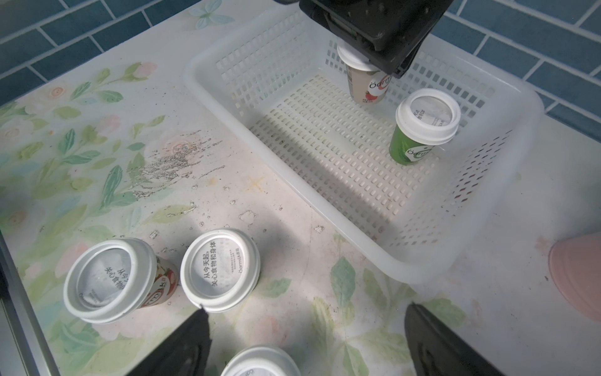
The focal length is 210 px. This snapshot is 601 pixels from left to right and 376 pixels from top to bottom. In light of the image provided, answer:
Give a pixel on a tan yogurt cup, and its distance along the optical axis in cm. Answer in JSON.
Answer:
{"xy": [367, 84], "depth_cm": 23.1}

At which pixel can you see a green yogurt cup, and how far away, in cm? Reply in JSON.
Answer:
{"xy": [423, 127], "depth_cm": 24.0}

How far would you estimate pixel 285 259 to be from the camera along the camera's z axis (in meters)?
0.269

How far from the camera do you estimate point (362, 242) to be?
173 millimetres

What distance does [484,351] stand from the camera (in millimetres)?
229

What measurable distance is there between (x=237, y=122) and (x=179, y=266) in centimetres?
18.5

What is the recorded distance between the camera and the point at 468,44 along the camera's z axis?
402mm

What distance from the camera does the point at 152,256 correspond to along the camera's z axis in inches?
8.28

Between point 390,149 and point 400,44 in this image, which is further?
point 390,149

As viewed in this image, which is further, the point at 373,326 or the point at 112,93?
the point at 112,93

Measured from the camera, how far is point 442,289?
9.99 inches

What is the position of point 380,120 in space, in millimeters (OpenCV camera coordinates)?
(128, -113, 350)

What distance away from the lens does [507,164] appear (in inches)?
7.79

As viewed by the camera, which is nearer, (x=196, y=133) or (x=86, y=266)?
(x=86, y=266)

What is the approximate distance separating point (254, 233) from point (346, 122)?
0.725ft

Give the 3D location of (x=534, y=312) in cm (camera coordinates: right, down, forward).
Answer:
(26.7, 12.7, 24.3)

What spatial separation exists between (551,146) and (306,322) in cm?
45.2

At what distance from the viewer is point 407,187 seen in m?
0.303

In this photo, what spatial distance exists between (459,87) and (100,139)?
0.549 metres
